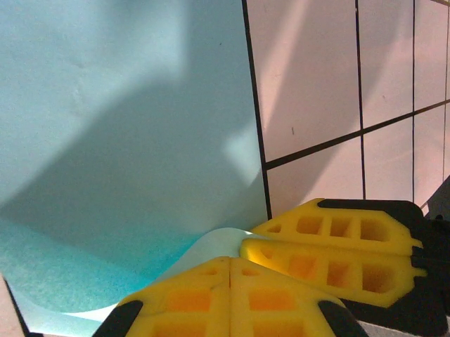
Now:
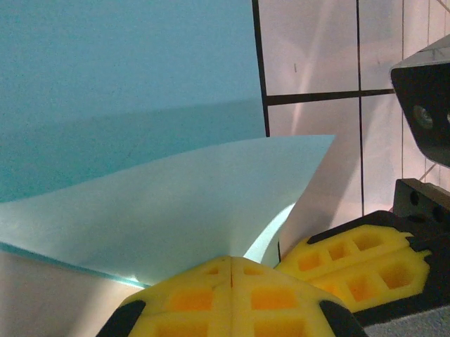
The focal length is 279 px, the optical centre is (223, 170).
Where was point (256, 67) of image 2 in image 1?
[257, 142]
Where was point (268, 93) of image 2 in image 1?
[267, 160]
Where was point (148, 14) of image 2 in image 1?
[165, 130]
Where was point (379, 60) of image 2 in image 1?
[384, 96]
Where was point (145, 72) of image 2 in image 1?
[164, 174]
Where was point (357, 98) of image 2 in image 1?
[359, 137]
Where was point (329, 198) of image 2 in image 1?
hidden
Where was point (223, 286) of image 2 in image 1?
on the gripper
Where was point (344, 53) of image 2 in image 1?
[344, 101]
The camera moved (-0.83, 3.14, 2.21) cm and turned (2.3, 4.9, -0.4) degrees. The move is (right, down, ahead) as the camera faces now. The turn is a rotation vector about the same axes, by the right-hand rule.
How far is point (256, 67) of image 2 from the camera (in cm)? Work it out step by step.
Match in image 1: (257, 142)
Lens distortion: small
Without the rotation = (257, 142) rotated by (-2.3, -4.9, 0.4) degrees = (233, 154)
Parallax in y = 154 - 67 = 87 px
Pixels from centre = 154 - 170 = -16 px
Depth = (focal length × move down - pixels from centre × move ahead) / parallax = (279 × 3.14 - (-16) × 2.21) / 87 = (876.06 - (-35.36)) / 87 = 911.42 / 87 = 10.5 cm
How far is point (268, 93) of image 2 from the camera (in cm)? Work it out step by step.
Match in image 1: (267, 160)
Lens distortion: small
Without the rotation = (267, 160) rotated by (-2.3, -4.9, 0.4) degrees = (243, 171)
Parallax in y = 171 - 93 = 78 px
Pixels from centre = 171 - 170 = 1 px
Depth = (focal length × move down - pixels from centre × move ahead) / parallax = (279 × 3.14 - 1 × 2.21) / 78 = (876.06 - 2.21) / 78 = 873.85 / 78 = 11.2 cm
